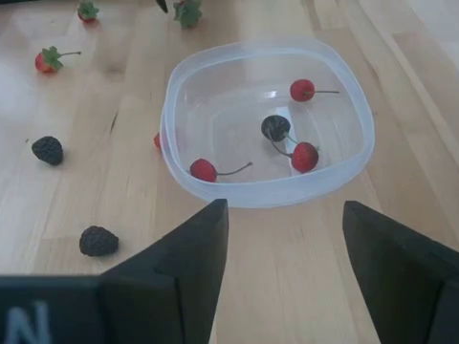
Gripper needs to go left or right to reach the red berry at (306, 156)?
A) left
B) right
B
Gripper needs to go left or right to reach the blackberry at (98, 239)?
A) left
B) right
A
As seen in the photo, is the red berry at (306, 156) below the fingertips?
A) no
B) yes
A
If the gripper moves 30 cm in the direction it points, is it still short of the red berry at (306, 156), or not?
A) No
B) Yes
A
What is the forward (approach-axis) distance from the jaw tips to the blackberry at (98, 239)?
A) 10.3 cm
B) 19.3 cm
A
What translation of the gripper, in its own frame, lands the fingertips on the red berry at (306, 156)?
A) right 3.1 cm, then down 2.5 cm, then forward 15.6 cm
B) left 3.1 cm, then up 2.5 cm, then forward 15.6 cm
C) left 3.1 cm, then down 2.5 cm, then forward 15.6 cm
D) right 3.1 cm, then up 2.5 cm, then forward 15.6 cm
A
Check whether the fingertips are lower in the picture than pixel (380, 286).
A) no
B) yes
A
